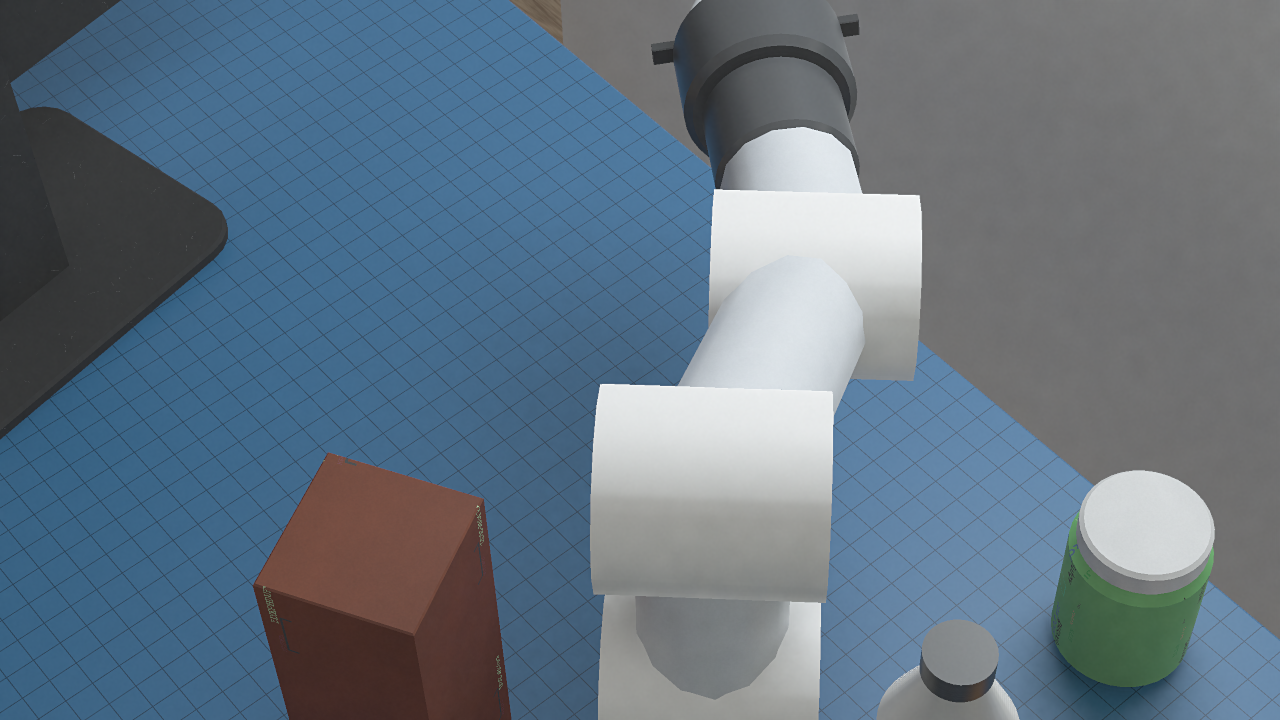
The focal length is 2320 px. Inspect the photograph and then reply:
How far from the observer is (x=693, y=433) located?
85.0 centimetres

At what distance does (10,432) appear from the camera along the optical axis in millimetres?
1219

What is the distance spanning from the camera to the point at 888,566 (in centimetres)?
115.5

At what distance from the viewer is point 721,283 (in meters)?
0.963

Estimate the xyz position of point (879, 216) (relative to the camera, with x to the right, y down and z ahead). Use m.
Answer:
(0.100, -0.060, 0.972)

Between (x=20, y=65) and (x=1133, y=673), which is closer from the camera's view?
(x=1133, y=673)

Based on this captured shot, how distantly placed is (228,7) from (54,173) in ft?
0.554

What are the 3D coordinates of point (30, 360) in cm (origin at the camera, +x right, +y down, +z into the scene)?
(-32.5, 0.0, 123.7)

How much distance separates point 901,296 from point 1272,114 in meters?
0.583

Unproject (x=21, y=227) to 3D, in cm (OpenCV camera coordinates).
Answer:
(-32.8, -7.0, 123.1)

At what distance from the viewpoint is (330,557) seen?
3.059 ft

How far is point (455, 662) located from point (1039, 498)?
35.2cm

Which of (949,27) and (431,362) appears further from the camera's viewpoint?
(949,27)

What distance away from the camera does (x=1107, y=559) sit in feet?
3.416

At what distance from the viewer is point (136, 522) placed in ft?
3.875

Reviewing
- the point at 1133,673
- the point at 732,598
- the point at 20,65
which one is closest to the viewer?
the point at 732,598

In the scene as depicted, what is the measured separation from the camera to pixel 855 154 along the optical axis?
1046mm

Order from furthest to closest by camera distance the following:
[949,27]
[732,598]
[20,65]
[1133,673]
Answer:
1. [949,27]
2. [20,65]
3. [1133,673]
4. [732,598]

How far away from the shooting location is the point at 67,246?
1287 mm

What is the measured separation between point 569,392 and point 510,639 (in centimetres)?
15.5

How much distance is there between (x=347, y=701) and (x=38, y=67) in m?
0.577

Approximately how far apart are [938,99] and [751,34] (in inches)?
27.34
